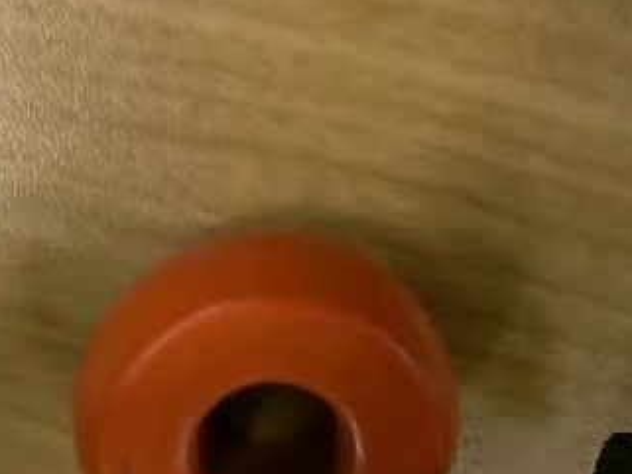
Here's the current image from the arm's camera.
Prompt: How far back from the lens is the point at (414, 87) in inches?
Response: around 3.6 inches

Prompt: I want to know how far the point at (414, 87) is from the point at (140, 406). (in inches)
Response: around 1.9 inches

Prompt: Determine whether the point at (579, 284) is positioned at a distance of less than 2 inches from the camera.
Response: no

Prompt: How far is the point at (469, 443) from me, looking through this camera in inches?
Response: around 4.2 inches

Prompt: Depth reading at the point at (247, 455) in inches?
Response: around 3.7 inches

Prompt: What depth does the camera see the point at (219, 394) at in inches?
Response: around 3.1 inches

